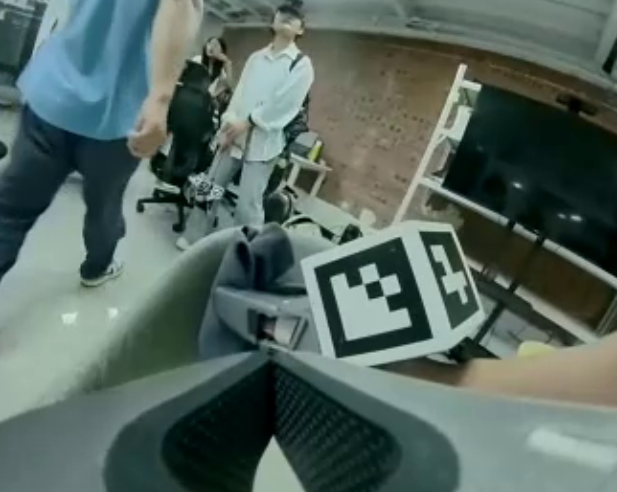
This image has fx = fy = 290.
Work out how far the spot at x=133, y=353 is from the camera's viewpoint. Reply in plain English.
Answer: Roughly 239 mm from the viewpoint.
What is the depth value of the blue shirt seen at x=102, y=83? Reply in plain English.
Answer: Somewhere near 534 mm.
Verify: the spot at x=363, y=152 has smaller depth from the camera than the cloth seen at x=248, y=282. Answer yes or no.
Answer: No.
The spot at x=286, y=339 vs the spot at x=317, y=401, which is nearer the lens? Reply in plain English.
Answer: Going with the spot at x=317, y=401.
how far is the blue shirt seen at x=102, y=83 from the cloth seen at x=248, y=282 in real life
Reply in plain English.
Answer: That's roughly 679 mm.
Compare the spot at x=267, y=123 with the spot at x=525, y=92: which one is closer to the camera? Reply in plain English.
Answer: The spot at x=267, y=123 is nearer.
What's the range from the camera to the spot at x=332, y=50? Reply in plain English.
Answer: About 3148 mm.
